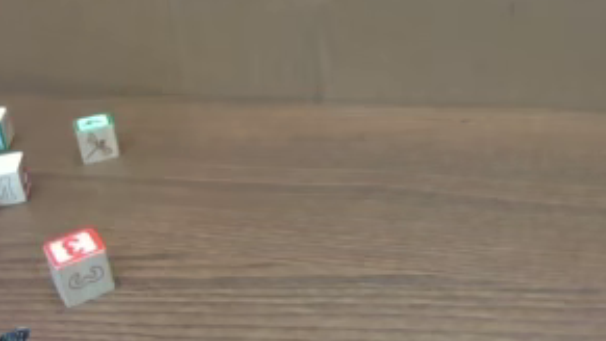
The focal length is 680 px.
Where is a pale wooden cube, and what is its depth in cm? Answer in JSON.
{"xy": [76, 252], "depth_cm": 39.6}
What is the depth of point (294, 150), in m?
0.569
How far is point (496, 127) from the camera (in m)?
0.586
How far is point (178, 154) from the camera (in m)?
0.572
